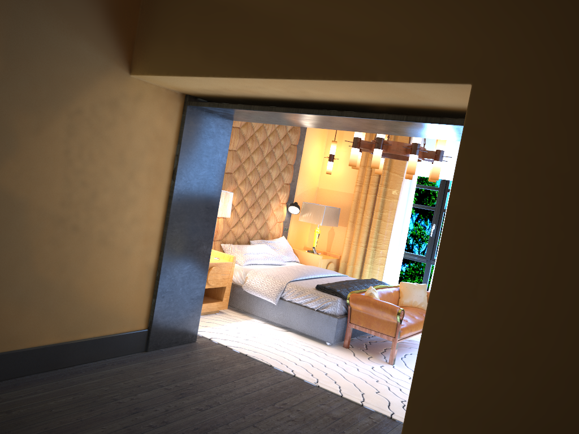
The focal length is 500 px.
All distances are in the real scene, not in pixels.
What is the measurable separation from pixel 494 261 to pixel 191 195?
2807mm

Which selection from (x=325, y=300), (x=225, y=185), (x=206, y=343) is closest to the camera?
(x=206, y=343)

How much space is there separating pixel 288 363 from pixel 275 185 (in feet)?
10.7

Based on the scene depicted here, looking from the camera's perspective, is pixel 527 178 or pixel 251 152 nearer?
pixel 527 178

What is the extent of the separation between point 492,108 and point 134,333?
10.6 feet

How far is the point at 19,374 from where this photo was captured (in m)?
3.40

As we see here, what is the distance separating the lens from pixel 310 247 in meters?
8.34

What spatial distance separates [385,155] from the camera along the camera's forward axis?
586cm

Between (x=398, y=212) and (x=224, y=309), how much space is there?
9.80 ft

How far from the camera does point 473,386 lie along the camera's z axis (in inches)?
88.3

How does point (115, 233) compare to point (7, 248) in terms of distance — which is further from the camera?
point (115, 233)

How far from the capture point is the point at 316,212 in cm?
755

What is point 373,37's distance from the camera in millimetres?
2588

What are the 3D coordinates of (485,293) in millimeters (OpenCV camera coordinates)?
(873, 294, 2227)

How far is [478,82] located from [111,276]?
9.65ft

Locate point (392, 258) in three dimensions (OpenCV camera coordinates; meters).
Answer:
(1.53, 0.46, 7.42)

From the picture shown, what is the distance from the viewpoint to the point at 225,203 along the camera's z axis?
5717 mm

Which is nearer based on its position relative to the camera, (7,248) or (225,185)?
(7,248)

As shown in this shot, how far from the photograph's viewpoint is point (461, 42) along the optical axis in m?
2.33

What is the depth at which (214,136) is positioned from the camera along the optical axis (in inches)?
175

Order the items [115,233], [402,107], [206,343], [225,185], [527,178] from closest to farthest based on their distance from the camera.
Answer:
[527,178], [402,107], [115,233], [206,343], [225,185]

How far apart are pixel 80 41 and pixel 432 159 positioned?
3.57 metres

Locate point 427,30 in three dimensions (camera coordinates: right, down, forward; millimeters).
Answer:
(666, -953, 2427)
